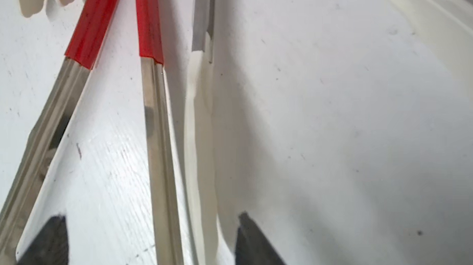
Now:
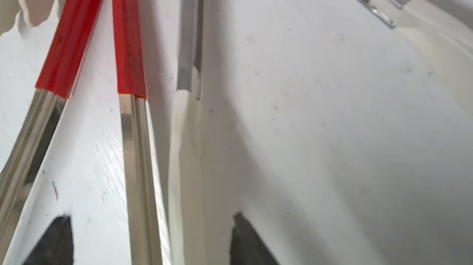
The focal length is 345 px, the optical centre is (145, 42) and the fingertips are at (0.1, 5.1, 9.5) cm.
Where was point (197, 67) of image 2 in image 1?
[209, 34]
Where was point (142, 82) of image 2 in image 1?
[160, 49]
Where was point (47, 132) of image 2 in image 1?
[73, 97]
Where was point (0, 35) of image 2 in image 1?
[30, 16]
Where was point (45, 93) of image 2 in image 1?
[72, 62]
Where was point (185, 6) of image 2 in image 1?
out of view
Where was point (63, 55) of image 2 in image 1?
[89, 29]
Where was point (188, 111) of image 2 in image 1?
[202, 68]
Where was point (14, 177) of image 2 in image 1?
[43, 136]
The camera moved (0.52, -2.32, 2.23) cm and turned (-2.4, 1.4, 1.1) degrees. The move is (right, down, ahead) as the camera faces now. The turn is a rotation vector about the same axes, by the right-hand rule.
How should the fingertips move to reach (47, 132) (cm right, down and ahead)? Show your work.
In image 1: (73, 97)
Lens distortion: small
Corrected for the turn = (73, 97) rotated by (2.4, -1.4, -1.1) degrees = (66, 84)
Disparity in y = 84 - 132 = -48 px
Pixels from centre = 84 - 42 = 42 px
Depth = (focal length × move down - pixels from centre × move ahead) / disparity = (345 × (-2.32) - 42 × 2.23) / (-48) = (-800.4 - 93.66) / (-48) = -894.06 / (-48) = 18.6 cm
Right of the camera ≈ -5.3 cm
Down from the camera ≈ 4.6 cm
Offset = (right, down, depth) - fingertips = (-5.3, 4.6, 18.6) - (0.1, 5.1, 9.5) = (-5.4, -0.5, 9.1) cm
If I closed now, would that point be between the fingertips? no
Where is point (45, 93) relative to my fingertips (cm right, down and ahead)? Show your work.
In image 1: (72, 62)
Lens distortion: small
Corrected for the turn = (72, 62) rotated by (2.4, -1.4, -1.1) degrees = (64, 49)
Disparity in y = 49 - 93 = -44 px
Pixels from centre = 49 - 42 = 7 px
Depth = (focal length × move down - pixels from centre × move ahead) / disparity = (345 × (-2.32) - 7 × 2.23) / (-44) = (-800.4 - 15.61) / (-44) = -816.01 / (-44) = 18.5 cm
Right of the camera ≈ -5.4 cm
Down from the camera ≈ 2.5 cm
Offset = (right, down, depth) - fingertips = (-5.4, 2.5, 18.5) - (0.1, 5.1, 9.5) = (-5.5, -2.6, 9.0) cm
If I closed now, would that point be between the fingertips? no
